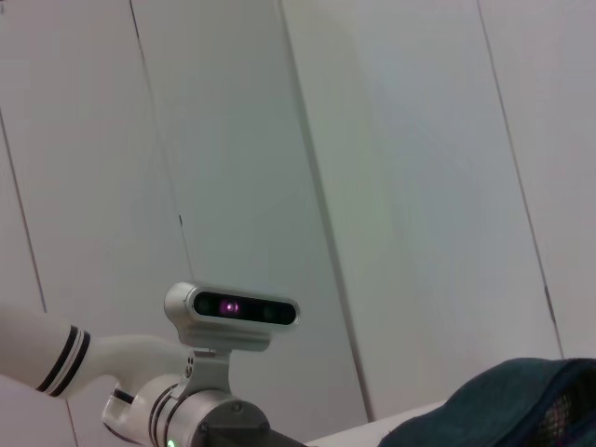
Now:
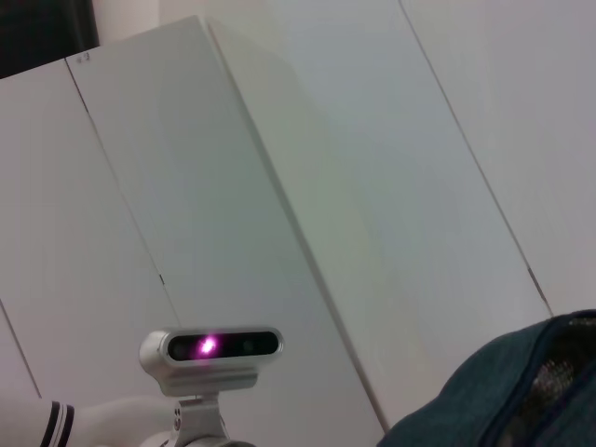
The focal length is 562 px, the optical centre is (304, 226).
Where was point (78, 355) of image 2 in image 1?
[91, 286]
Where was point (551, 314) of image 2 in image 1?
[559, 339]
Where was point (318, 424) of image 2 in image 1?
[307, 394]
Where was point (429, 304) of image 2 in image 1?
[439, 301]
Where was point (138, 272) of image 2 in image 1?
[160, 217]
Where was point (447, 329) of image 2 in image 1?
[451, 329]
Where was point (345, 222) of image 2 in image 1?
[371, 206]
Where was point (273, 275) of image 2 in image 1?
[289, 244]
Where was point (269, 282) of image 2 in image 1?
[284, 250]
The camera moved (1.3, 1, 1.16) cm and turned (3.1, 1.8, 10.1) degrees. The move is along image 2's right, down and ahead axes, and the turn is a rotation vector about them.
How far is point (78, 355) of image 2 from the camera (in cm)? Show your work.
Same point in image 1: (91, 286)
Lens distortion: small
With the camera's turn undone = (91, 286) rotated by (-3.1, -1.8, -10.1) degrees = (85, 357)
Disparity in x = 85 - 78 = 7 px, too small to triangulate
Depth by eye ≈ 139.8 cm
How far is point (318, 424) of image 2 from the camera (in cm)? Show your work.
Same point in image 1: (307, 394)
Lens distortion: small
With the camera's turn undone = (307, 394) rotated by (-3.1, -1.8, -10.1) degrees = (322, 426)
Disparity in x = 322 - 318 = 4 px, too small to triangulate
Depth by eye ≈ 143.7 cm
